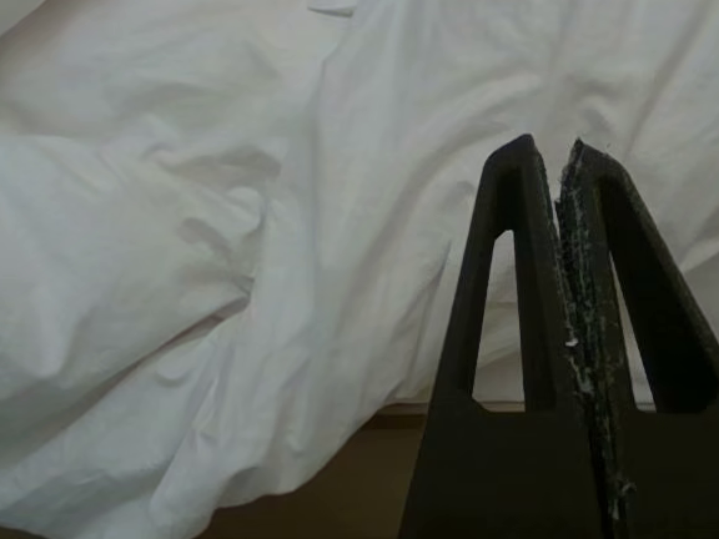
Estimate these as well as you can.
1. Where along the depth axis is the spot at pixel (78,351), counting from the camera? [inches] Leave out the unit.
17.8
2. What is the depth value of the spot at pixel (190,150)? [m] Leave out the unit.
0.479
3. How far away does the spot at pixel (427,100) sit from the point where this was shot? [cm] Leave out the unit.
41.3
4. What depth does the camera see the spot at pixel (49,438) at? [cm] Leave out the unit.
48.9
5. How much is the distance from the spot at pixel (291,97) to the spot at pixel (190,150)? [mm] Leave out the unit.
65
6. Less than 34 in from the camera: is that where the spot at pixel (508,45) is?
Yes.
